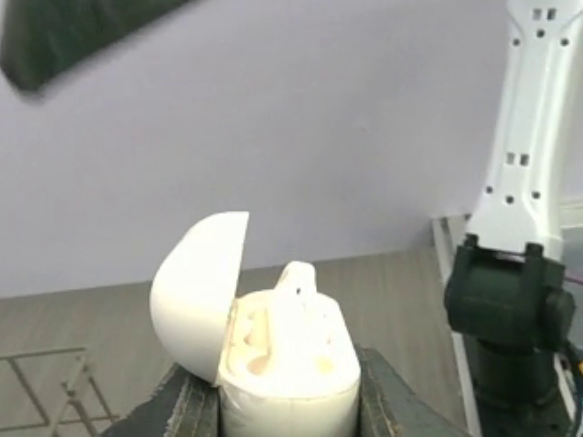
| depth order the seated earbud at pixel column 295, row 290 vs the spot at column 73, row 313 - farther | The spot at column 73, row 313 |
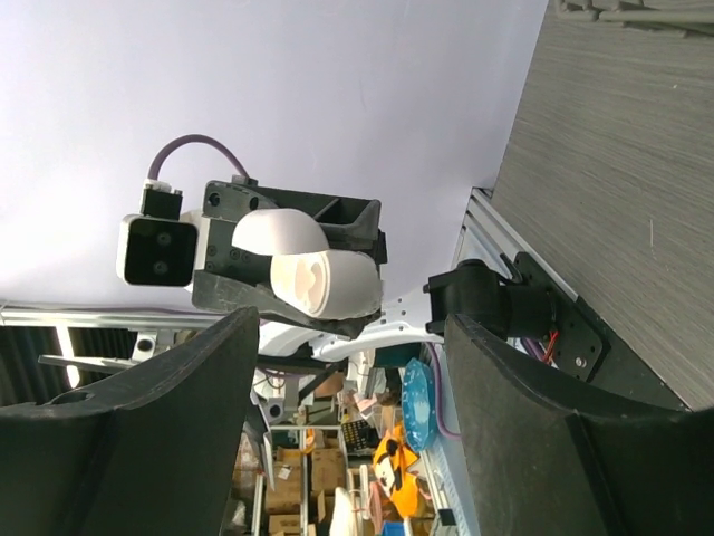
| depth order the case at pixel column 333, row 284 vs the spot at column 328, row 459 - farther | The spot at column 328, row 459 |
